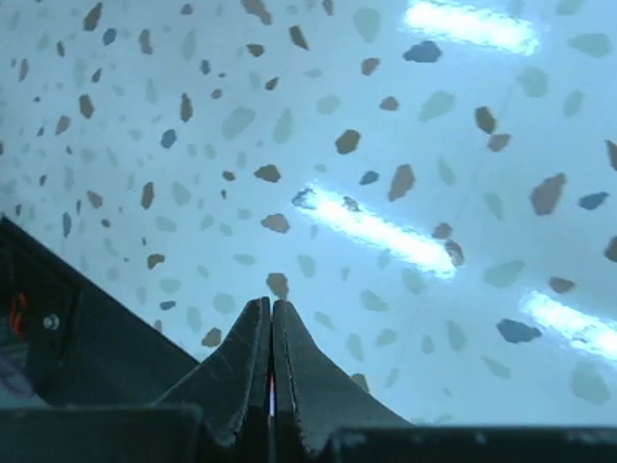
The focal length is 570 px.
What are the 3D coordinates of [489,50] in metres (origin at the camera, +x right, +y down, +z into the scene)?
(0.086, -0.086, 0.277)

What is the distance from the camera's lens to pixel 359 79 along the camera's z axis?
31.4 cm

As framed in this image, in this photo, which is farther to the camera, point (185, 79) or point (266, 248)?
point (185, 79)

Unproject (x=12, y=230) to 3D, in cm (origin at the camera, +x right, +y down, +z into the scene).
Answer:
(-26.9, -0.1, 50.3)

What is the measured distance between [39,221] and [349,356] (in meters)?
0.31

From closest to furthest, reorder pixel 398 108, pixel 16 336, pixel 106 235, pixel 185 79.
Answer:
pixel 398 108 < pixel 185 79 < pixel 106 235 < pixel 16 336

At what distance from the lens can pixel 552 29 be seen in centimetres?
26.2

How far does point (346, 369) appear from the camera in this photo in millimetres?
329

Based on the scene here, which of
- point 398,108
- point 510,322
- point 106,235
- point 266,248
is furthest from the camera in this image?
point 106,235

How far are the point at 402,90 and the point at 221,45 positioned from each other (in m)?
0.13

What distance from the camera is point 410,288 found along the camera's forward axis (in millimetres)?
305

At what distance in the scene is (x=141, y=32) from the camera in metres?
0.40

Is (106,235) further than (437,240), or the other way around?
(106,235)

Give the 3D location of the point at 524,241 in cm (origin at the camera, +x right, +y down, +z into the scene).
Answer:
(10.1, 0.5, 27.3)

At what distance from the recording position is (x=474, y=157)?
0.932 feet

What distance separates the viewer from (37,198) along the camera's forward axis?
48.5 cm

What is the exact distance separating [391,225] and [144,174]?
195mm

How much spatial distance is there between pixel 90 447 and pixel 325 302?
11.99 inches

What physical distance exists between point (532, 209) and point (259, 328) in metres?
0.19

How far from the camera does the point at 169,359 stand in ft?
1.32

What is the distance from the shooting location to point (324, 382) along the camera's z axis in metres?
0.09

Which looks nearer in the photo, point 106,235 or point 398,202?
point 398,202

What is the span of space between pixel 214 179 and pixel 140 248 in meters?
0.09
